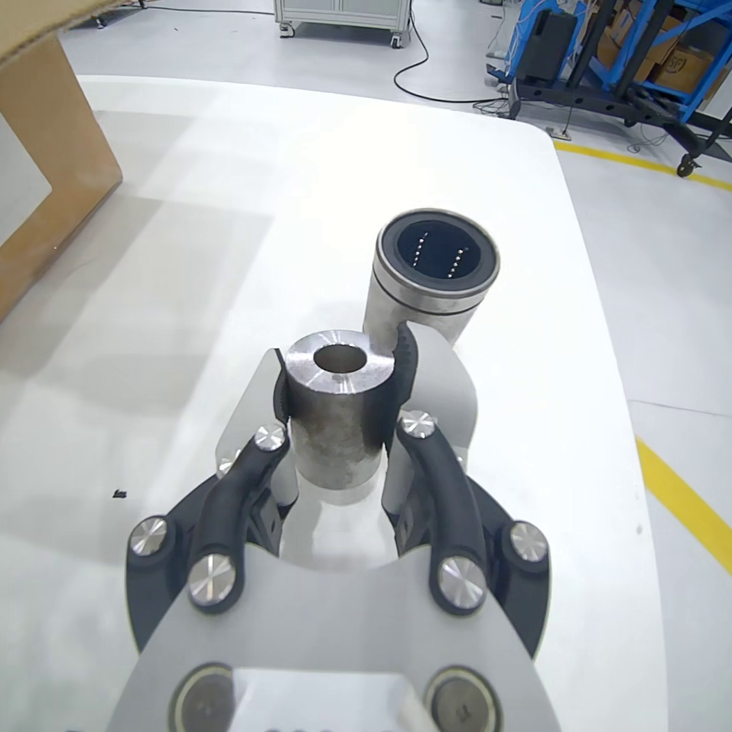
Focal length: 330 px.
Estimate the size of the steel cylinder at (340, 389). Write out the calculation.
Physical size ~ 6.0 cm
Edge pixels: (336, 330), (349, 487)
Size in pixels = sqrt((349 - 336)**2 + (487 - 330)**2) = 158 px
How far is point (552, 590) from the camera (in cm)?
13.2
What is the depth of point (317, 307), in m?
0.203
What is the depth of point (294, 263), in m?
0.220
